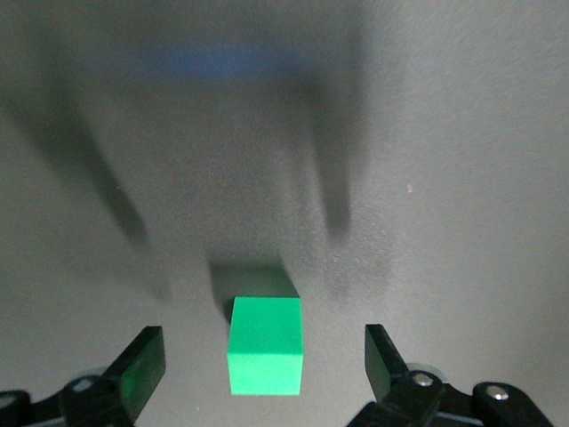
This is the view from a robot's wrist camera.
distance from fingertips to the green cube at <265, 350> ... 7 millimetres
